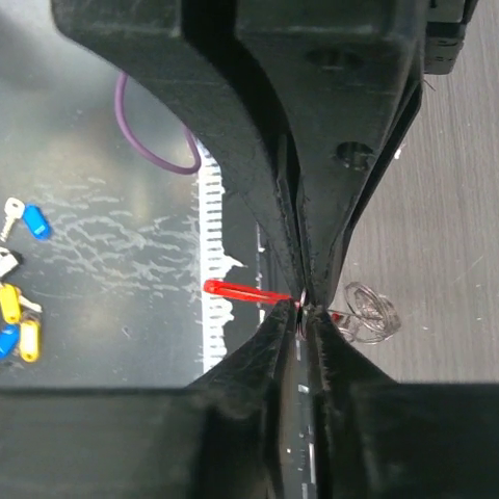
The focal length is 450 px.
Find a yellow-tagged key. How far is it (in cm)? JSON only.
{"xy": [9, 293], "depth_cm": 54.1}
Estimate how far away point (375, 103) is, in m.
0.07
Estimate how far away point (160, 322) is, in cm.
51.7
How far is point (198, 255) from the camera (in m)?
0.52
